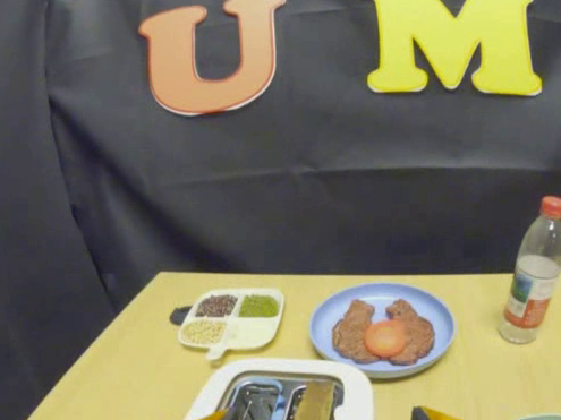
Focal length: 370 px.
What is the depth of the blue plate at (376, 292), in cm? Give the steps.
Actual span: about 21.0 cm
Opposite edges: (311, 330), (455, 330)
Span in the image = 455 - 311 = 144 px
Depth = focal length * actual span / span in the image = 370 * 21.0 / 144 = 54.0 cm
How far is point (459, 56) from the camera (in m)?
0.60
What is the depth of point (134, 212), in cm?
79.0
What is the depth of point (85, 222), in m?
0.76
